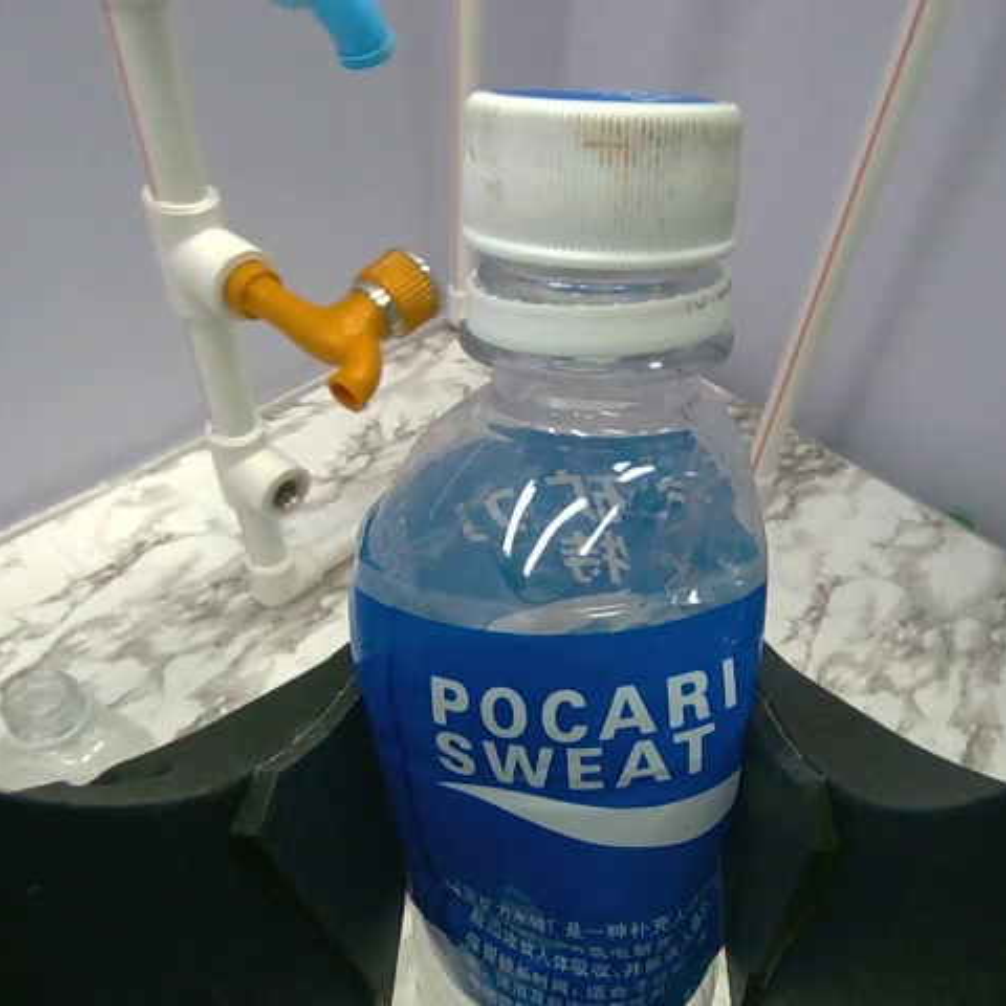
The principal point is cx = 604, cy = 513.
With the camera at the origin and axes x right, y down, z forward, what are the coordinates of the blue label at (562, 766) in meters?

(-0.005, 0.028, 0.090)

